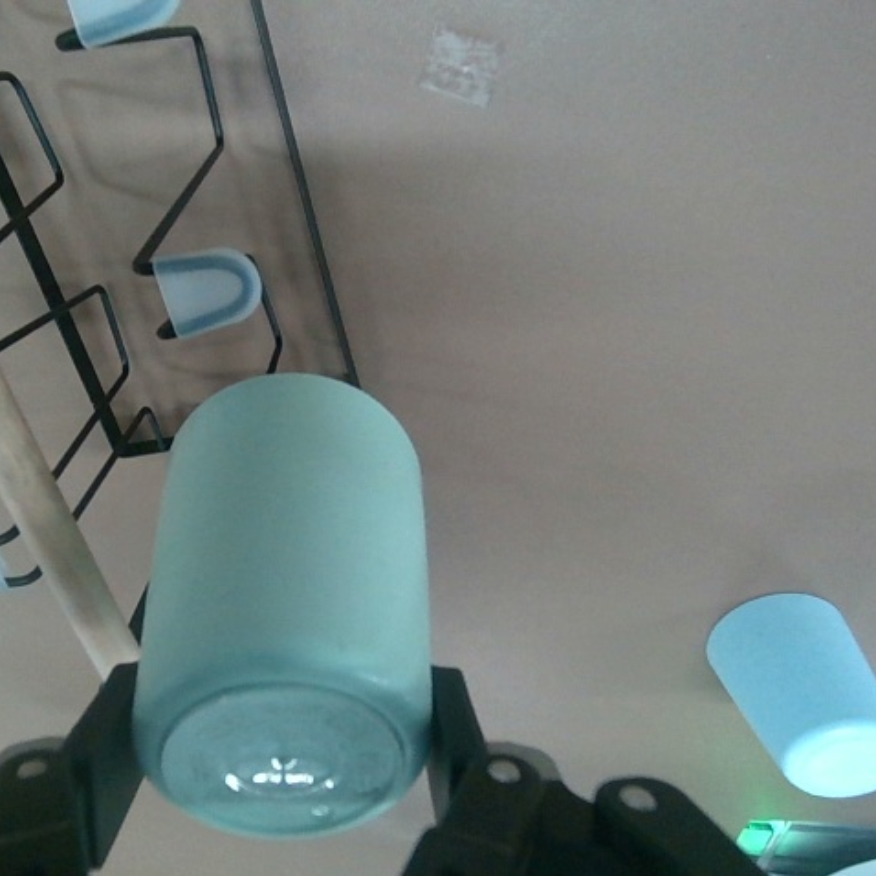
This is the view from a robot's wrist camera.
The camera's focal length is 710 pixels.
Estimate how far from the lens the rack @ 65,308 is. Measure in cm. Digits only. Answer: 32.8
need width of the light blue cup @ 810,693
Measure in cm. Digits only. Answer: 6.8
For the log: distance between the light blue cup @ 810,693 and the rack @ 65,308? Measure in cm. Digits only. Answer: 40.8
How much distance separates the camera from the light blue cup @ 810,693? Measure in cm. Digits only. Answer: 35.0
